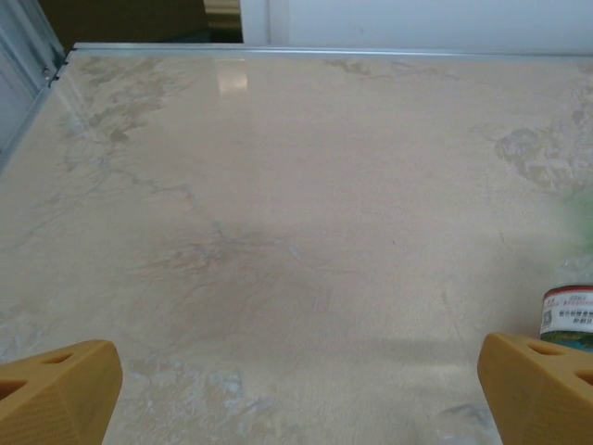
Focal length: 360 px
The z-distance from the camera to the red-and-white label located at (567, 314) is 19.6 centimeters.
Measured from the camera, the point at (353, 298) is 25.5 centimeters away.
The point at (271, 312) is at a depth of 24.8 centimeters.
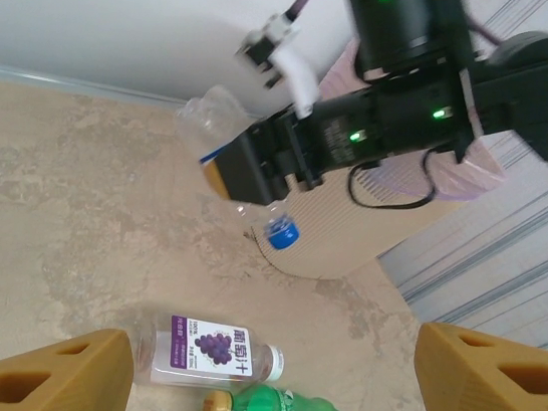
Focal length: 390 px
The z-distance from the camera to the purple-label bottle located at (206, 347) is 39.5 centimeters.
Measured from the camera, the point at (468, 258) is 76.9 centimeters away.
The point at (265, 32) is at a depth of 28.2 centimeters.
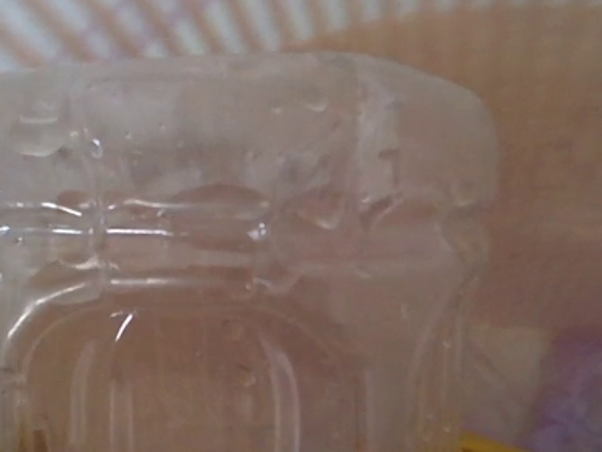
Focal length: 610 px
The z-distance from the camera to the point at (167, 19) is 29.7 centimeters.
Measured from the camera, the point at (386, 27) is 29.6 centimeters away.
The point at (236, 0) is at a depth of 28.5 centimeters.
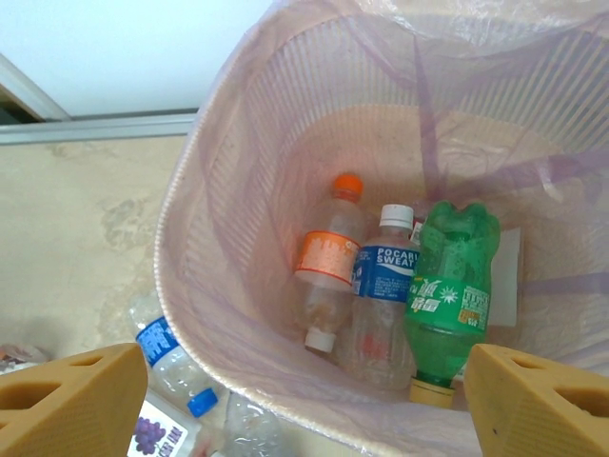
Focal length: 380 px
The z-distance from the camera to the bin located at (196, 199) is 20.6 centimeters.
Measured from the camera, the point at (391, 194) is 41.7 centimeters away.
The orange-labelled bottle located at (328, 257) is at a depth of 35.1 centimeters.
